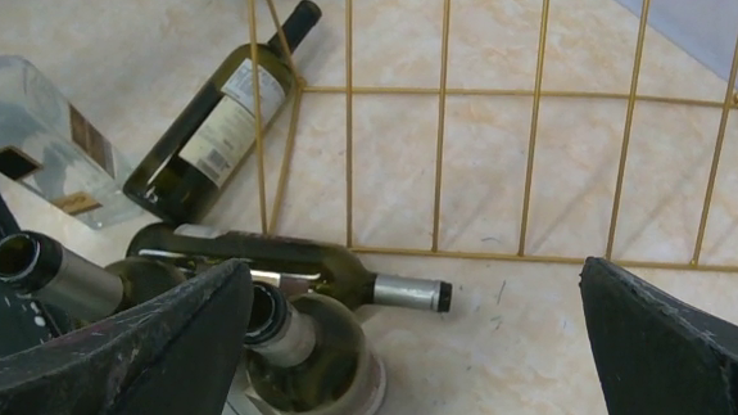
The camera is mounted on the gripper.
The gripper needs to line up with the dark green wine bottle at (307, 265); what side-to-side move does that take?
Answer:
left: 0.103 m
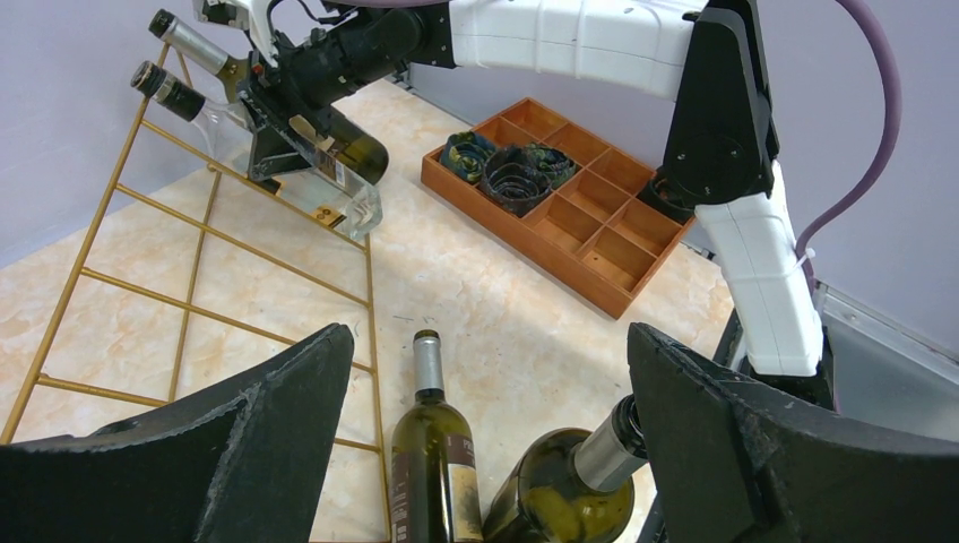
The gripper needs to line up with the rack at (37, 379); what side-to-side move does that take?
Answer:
left: 0.258 m
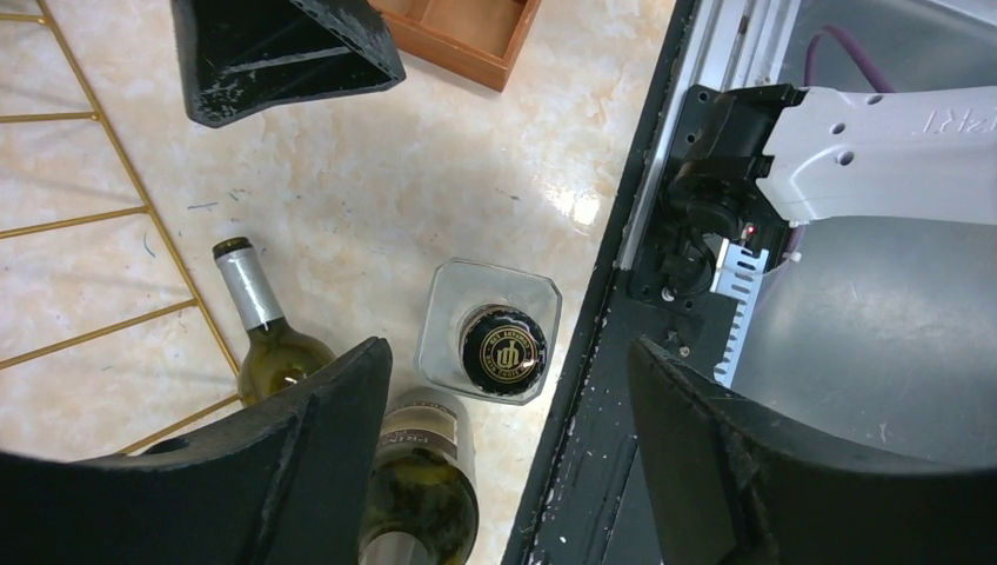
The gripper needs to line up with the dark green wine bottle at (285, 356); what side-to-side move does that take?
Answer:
left: 0.161 m
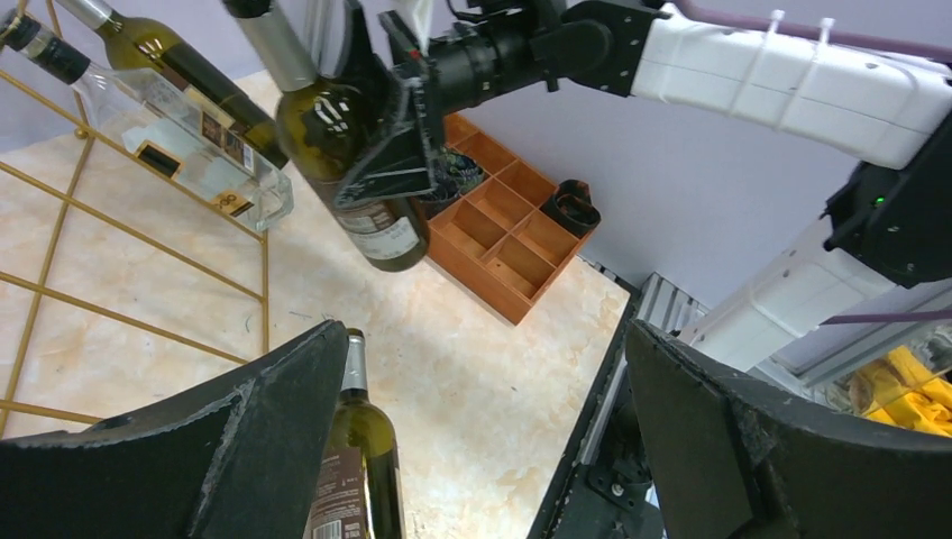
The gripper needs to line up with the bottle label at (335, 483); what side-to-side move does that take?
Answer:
left: 0.119 m
